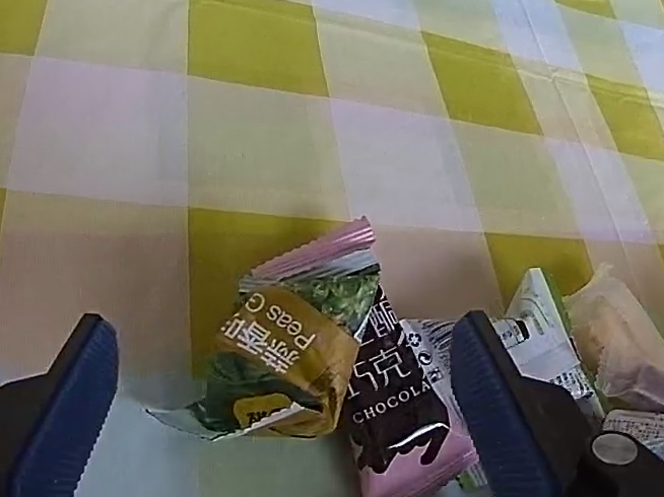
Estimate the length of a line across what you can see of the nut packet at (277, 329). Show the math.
True span ≈ 3.4 cm
Opposite edges: (236, 301), (349, 378)
Span in pixels = √((349 − 236)² + (378 − 301)²) = 137 px
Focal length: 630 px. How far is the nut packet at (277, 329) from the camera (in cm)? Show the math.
Distance from the camera = focal length × true span ÷ span in pixels = 630 × 3.4 ÷ 137 = 15.6 cm
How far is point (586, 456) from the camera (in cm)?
7.1
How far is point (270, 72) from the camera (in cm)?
24.3
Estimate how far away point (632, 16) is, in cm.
37.8
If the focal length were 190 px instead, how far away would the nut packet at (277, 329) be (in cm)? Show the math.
Distance from the camera = focal length × true span ÷ span in pixels = 190 × 3.4 ÷ 137 = 4.7 cm
